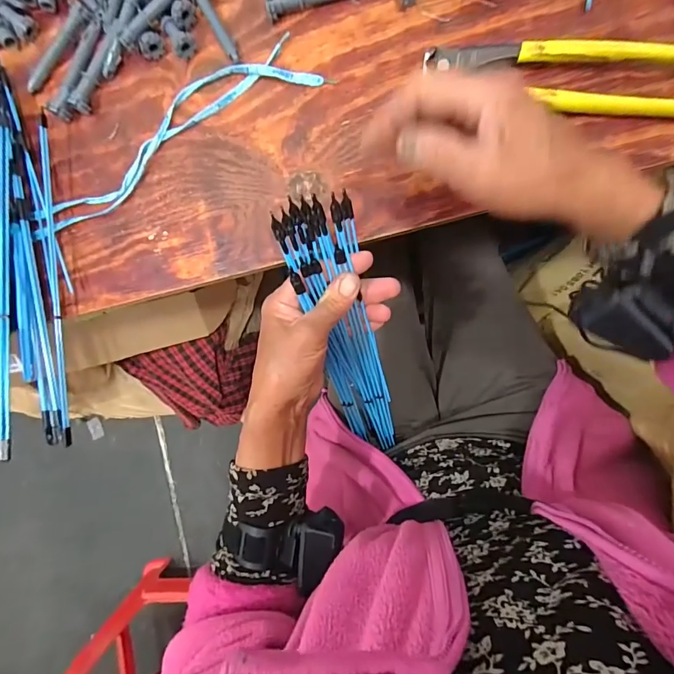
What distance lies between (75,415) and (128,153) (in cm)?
112.9

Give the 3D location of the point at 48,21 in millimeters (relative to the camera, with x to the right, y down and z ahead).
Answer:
(-283, -309, 406)

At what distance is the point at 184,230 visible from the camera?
38.4 cm

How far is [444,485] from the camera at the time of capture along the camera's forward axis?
401 mm

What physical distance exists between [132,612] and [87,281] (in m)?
1.074

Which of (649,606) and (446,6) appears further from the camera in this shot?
(446,6)

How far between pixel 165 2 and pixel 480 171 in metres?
0.336

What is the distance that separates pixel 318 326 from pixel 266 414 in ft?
0.258

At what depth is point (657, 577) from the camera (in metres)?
0.197

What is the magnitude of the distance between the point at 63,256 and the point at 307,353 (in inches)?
10.83

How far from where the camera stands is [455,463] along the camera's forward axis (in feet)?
1.382

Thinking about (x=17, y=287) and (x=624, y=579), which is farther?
(x=17, y=287)

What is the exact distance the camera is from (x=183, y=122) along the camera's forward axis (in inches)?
15.00

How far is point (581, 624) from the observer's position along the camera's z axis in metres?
0.198

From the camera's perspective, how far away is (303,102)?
0.364 m

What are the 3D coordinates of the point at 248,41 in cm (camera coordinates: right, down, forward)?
(-7.9, -26.5, 37.1)

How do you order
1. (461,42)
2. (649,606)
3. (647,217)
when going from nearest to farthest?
(649,606)
(647,217)
(461,42)

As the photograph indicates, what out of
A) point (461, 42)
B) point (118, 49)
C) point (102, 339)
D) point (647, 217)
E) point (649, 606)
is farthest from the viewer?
point (102, 339)

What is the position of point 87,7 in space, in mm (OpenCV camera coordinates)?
(-235, -310, 390)

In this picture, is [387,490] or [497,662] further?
[387,490]

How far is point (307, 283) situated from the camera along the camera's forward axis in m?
0.327

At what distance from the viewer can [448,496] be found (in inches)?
15.38

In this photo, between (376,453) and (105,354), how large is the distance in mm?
433
